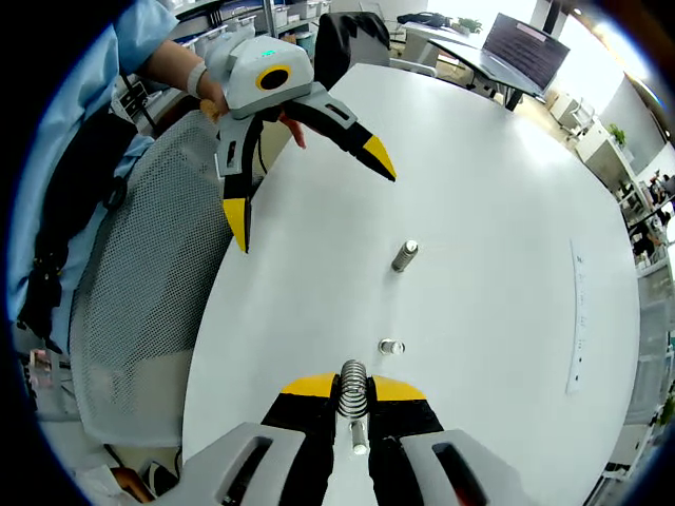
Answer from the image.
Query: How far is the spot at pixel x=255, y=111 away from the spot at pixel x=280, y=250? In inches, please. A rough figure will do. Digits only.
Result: 6
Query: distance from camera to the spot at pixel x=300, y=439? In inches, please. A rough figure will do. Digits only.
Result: 2
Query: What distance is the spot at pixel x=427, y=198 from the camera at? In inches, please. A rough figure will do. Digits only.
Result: 11
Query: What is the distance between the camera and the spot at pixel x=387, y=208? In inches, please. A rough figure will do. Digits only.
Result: 11
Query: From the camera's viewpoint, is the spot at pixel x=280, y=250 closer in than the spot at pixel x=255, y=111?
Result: No
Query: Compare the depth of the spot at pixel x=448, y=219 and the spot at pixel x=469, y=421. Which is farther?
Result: spot at pixel x=448, y=219
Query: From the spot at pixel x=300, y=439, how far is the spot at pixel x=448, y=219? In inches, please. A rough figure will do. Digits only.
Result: 12
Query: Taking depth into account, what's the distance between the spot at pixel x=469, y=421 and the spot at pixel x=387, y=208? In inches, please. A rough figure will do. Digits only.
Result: 12
